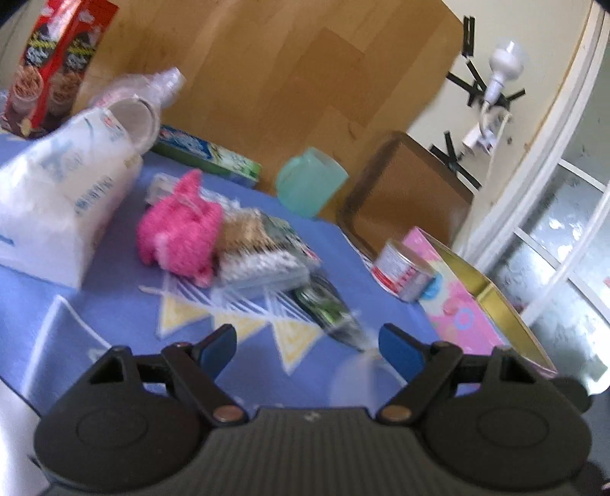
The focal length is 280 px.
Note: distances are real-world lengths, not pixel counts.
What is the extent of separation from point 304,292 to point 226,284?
0.070 m

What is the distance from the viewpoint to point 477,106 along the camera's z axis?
0.512 m

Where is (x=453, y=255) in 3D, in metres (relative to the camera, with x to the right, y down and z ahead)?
(0.299, -0.012, 0.547)

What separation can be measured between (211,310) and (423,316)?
0.952 feet

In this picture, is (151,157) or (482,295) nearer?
(151,157)

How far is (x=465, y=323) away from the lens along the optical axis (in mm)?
307

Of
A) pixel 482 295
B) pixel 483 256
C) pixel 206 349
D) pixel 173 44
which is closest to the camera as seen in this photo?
pixel 206 349

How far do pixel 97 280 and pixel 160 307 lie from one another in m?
0.045

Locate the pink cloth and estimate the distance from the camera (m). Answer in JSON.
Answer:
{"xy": [179, 229], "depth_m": 0.161}

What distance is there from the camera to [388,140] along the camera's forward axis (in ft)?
1.661

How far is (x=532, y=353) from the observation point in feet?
1.383

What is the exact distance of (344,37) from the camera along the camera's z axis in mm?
374

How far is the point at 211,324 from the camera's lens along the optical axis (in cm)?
16.9

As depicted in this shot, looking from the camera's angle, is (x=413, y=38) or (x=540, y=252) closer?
(x=413, y=38)

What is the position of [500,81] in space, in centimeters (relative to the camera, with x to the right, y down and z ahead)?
(38.5, -36.6, 39.4)

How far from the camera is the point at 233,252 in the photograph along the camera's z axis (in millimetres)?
204

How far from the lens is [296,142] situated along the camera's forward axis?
479mm

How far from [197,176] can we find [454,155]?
599mm
